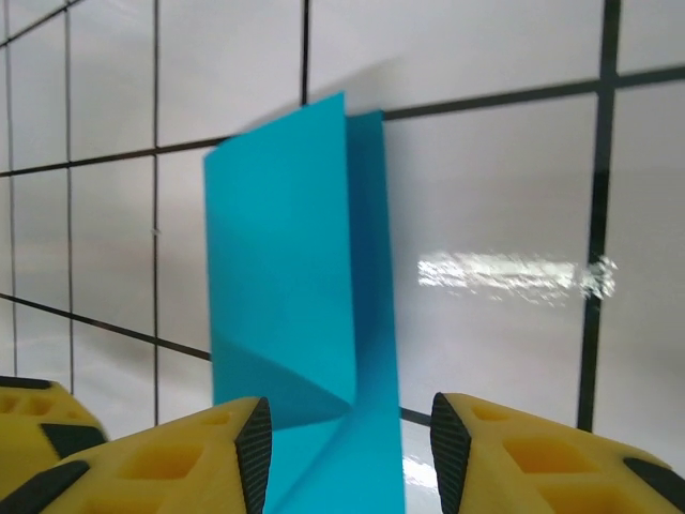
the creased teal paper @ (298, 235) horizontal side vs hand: left
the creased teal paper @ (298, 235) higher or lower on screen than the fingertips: higher
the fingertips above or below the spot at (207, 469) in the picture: above
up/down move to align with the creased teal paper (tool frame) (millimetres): 14 up
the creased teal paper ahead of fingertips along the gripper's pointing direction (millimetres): 71
